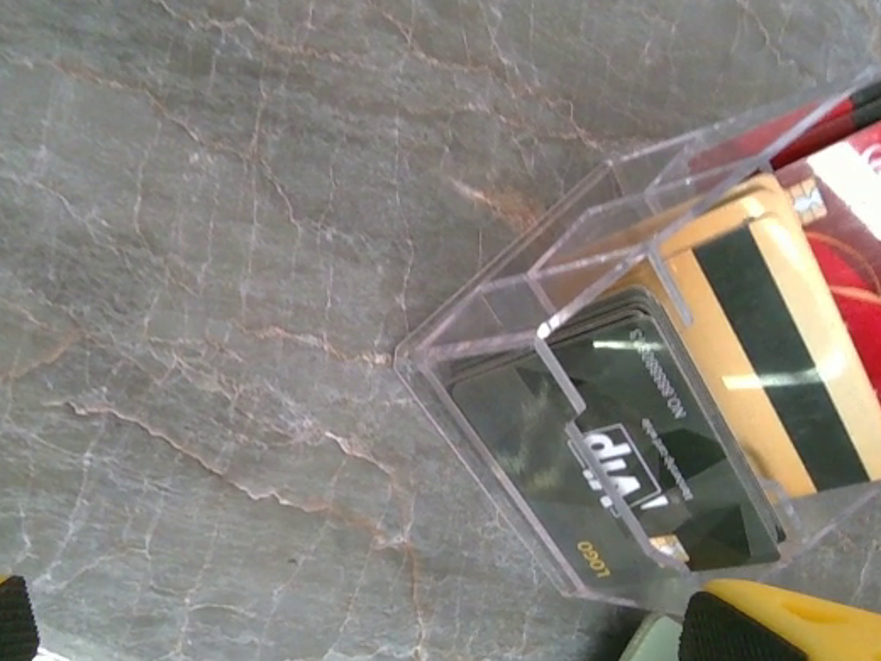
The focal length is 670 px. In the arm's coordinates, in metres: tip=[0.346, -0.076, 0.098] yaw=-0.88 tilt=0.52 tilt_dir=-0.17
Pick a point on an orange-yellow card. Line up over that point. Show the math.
Orange-yellow card: pixel (764, 336)
Going straight down, the gripper lands at: (227, 460)
Gap right in the image: about 0.124 m
Gap up in the image: about 0.031 m
Image right, in the arm's axes = (cos(yaw), sin(yaw)) = (cos(-0.88), sin(-0.88)) = (0.637, -0.771)
Image up, in the arm's axes = (-sin(yaw), cos(yaw)) = (0.771, 0.637)
Move = gap right * image right + gap up * image up = 0.124 * (0.637, -0.771) + 0.031 * (0.771, 0.637) = (0.103, -0.076) m
New position = tip + move = (0.346, -0.076) + (0.103, -0.076) = (0.449, -0.152) m
Length of the move = sqrt(0.103^2 + (-0.076)^2) = 0.128 m
Lined up before moving (within 0.02 m)? 0.128 >= 0.02, so no
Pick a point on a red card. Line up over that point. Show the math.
Red card: pixel (849, 268)
Going straight down, the gripper lands at: (227, 460)
Gap right in the image: about 0.149 m
Gap up in the image: about 0.047 m
Image right, in the arm's axes = (cos(yaw), sin(yaw)) = (cos(-0.88), sin(-0.88)) = (0.637, -0.771)
Image up, in the arm's axes = (-sin(yaw), cos(yaw)) = (0.771, 0.637)
Move = gap right * image right + gap up * image up = 0.149 * (0.637, -0.771) + 0.047 * (0.771, 0.637) = (0.131, -0.085) m
New position = tip + move = (0.346, -0.076) + (0.131, -0.085) = (0.477, -0.161) m
Length of the move = sqrt(0.131^2 + (-0.085)^2) = 0.156 m
Lined up before moving (within 0.02 m)? 0.156 >= 0.02, so no
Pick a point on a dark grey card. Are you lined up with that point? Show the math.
Dark grey card: pixel (629, 446)
Going straight down, the gripper lands at: (227, 460)
Gap right in the image: about 0.096 m
Gap up in the image: about 0.002 m
Image right, in the arm's axes = (cos(yaw), sin(yaw)) = (cos(-0.88), sin(-0.88)) = (0.637, -0.771)
Image up, in the arm's axes = (-sin(yaw), cos(yaw)) = (0.771, 0.637)
Move = gap right * image right + gap up * image up = 0.096 * (0.637, -0.771) + 0.002 * (0.771, 0.637) = (0.063, -0.073) m
New position = tip + move = (0.346, -0.076) + (0.063, -0.073) = (0.409, -0.149) m
Length of the move = sqrt(0.063^2 + (-0.073)^2) = 0.096 m
Lined up (within 0.02 m)? 0.096 >= 0.02, so no
